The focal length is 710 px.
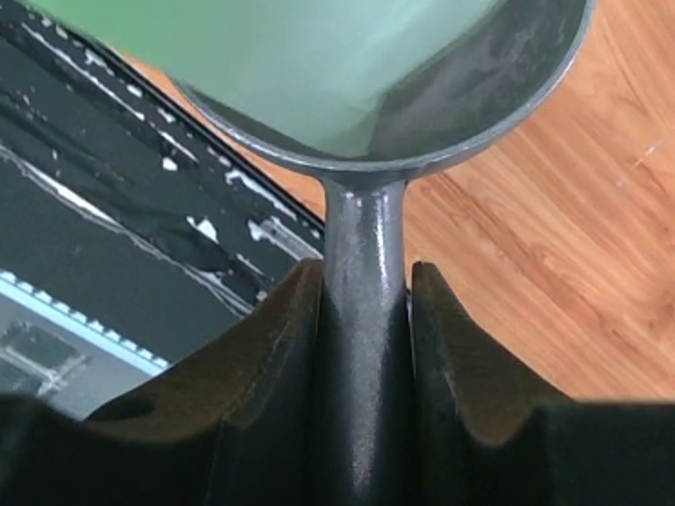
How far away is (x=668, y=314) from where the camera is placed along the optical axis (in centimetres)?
53.5

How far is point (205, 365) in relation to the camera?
0.093 m

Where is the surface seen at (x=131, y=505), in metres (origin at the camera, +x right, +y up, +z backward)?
(-0.014, -0.017, -0.051)

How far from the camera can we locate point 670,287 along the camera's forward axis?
20.47 inches

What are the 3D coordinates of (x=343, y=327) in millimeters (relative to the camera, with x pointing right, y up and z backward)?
(1, -13, -123)

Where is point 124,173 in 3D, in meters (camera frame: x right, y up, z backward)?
(-0.108, 0.041, -0.369)

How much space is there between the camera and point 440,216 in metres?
0.433

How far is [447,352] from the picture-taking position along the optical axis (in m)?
0.096

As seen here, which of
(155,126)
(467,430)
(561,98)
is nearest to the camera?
(467,430)

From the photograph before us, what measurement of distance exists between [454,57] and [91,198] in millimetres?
280

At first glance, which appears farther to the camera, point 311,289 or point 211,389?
point 311,289

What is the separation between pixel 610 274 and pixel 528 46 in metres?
0.403

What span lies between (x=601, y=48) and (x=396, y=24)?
12.84 inches

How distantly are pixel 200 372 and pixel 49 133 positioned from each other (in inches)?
11.65

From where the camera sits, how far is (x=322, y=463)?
0.113 metres

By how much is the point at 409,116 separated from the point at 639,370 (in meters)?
0.500

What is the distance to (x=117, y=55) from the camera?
0.340 m

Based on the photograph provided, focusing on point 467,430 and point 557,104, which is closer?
point 467,430

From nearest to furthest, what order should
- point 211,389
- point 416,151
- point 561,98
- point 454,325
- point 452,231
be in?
1. point 211,389
2. point 454,325
3. point 416,151
4. point 561,98
5. point 452,231

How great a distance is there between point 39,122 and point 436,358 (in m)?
0.304

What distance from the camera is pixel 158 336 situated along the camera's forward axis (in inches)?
16.56

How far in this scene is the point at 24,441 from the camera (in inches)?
1.46

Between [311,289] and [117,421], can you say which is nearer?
[117,421]
